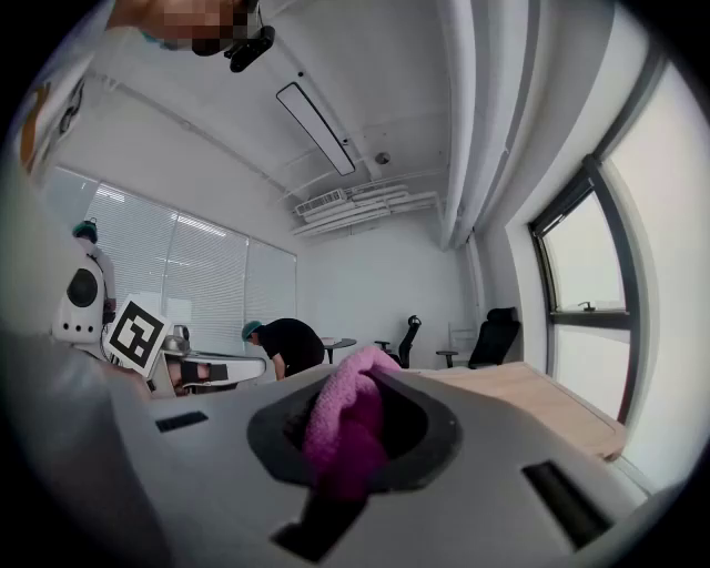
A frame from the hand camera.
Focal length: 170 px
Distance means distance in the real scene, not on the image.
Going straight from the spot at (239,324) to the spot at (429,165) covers 365 centimeters.
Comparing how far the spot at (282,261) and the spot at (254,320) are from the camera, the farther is the spot at (282,261).
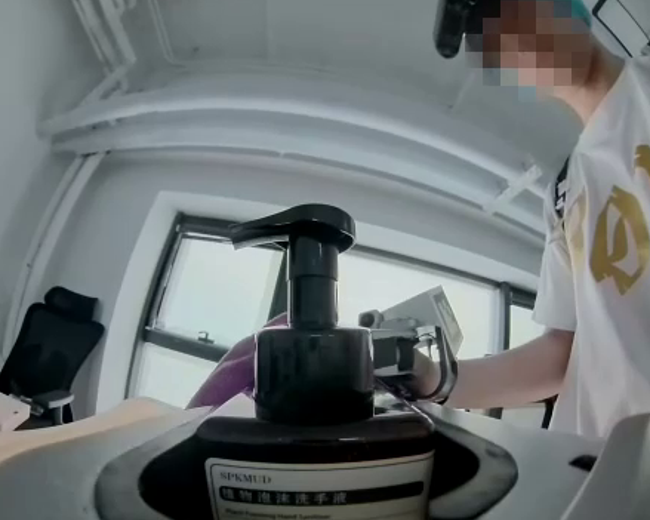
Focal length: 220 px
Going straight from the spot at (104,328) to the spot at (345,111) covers 160 centimeters.
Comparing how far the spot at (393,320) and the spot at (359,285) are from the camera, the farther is the spot at (359,285).
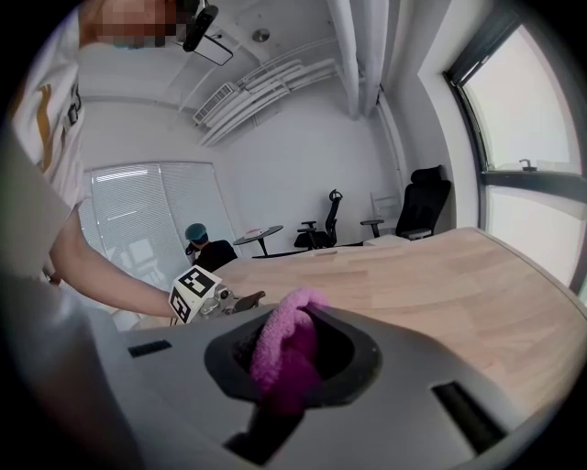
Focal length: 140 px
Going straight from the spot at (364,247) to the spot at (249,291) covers 48 centimeters.
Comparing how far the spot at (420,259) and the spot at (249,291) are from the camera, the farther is the spot at (249,291).
